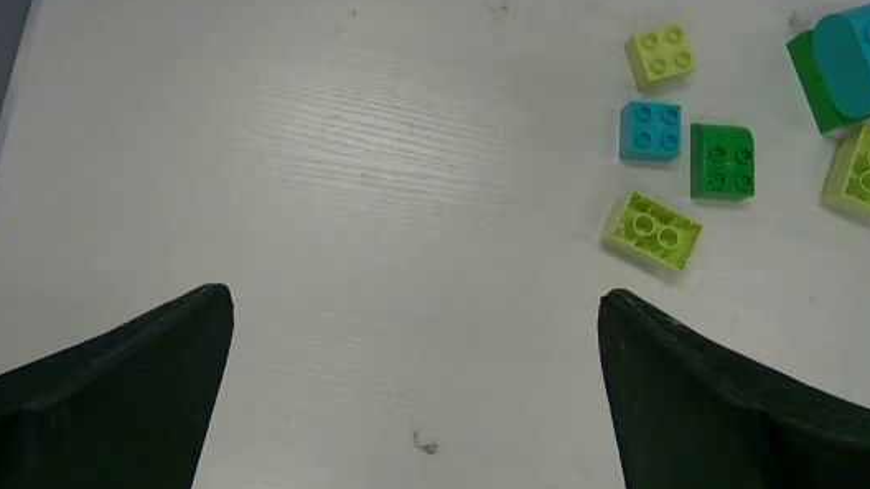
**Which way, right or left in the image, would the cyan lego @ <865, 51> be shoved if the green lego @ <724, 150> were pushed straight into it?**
right

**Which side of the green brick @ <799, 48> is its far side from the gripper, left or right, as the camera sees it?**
right

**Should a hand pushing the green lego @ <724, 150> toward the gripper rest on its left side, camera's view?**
no

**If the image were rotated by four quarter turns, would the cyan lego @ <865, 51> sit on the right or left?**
right

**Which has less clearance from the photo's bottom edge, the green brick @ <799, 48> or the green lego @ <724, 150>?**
the green lego

